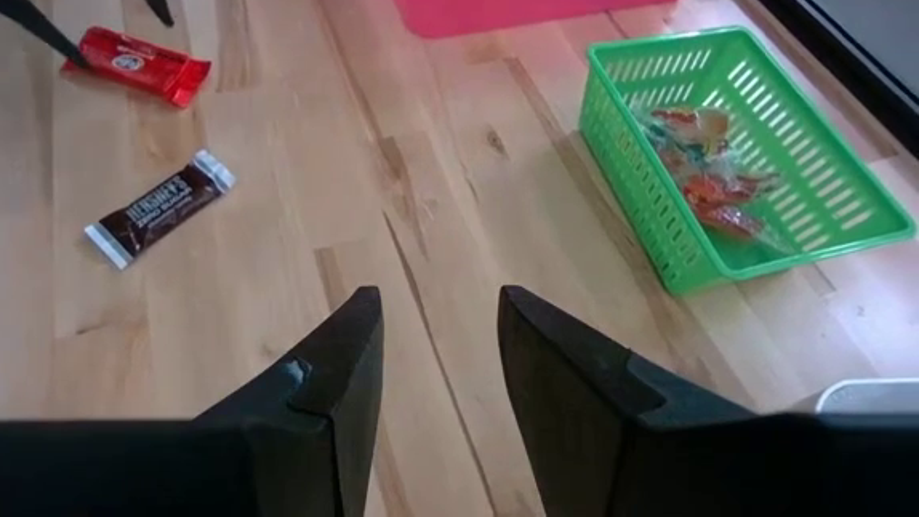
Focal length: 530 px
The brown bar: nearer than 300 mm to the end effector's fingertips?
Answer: Yep
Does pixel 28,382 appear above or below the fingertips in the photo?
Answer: Below
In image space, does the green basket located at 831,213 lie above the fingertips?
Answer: Yep
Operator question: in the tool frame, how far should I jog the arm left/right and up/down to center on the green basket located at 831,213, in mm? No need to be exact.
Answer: Right: 222 mm and down: 37 mm
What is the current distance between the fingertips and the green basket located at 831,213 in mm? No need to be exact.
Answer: 282 mm
